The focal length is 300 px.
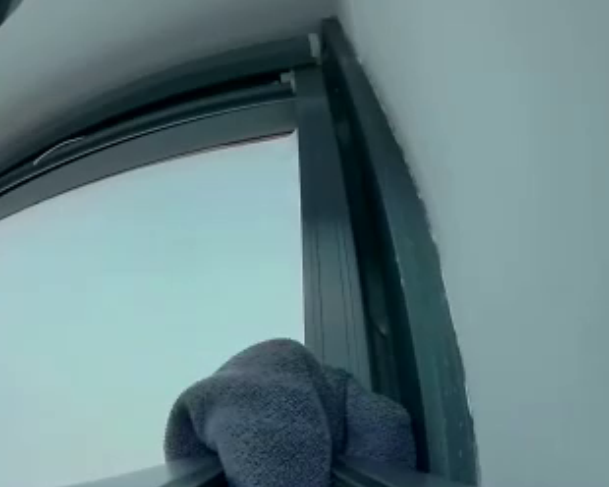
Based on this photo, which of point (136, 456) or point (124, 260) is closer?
point (136, 456)

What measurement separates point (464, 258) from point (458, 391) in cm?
5.0

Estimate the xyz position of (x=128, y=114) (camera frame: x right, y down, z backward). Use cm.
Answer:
(-22.4, -17.8, -35.5)

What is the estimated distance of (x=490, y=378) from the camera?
0.079 metres

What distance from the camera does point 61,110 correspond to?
447 mm

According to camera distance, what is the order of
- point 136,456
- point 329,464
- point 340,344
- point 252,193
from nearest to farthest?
point 329,464
point 340,344
point 136,456
point 252,193

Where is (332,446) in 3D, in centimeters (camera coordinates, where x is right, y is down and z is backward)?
(1.0, 6.4, -8.0)

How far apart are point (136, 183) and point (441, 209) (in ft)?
1.495

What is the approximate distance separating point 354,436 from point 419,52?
15.5 cm

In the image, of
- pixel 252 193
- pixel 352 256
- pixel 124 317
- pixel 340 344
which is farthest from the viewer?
pixel 252 193

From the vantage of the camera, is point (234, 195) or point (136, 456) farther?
point (234, 195)

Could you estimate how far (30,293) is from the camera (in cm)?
36.8

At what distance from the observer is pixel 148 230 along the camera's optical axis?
38.6 centimetres

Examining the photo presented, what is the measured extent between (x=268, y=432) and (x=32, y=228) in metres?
0.622

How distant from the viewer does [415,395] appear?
10.3 centimetres

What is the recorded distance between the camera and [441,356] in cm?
10.4

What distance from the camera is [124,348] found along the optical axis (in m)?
0.301

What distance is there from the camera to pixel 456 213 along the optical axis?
0.106 m

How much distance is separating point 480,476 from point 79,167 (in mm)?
592

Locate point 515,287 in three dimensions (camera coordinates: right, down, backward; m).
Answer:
(0.055, 0.009, -0.068)

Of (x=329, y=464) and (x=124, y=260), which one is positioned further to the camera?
(x=124, y=260)

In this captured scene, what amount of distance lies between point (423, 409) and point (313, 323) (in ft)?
0.233

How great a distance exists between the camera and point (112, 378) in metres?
0.283
